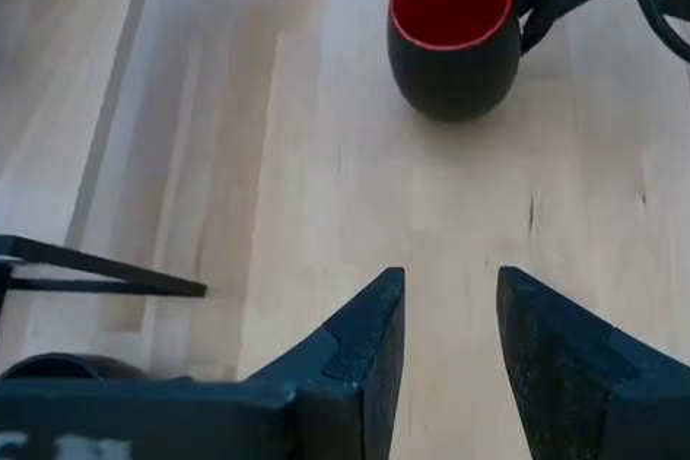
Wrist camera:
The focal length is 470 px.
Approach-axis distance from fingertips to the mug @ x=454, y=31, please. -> 12 in
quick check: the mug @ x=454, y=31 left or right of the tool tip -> Right
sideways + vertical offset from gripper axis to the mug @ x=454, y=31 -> Right 1 in; up 2 in
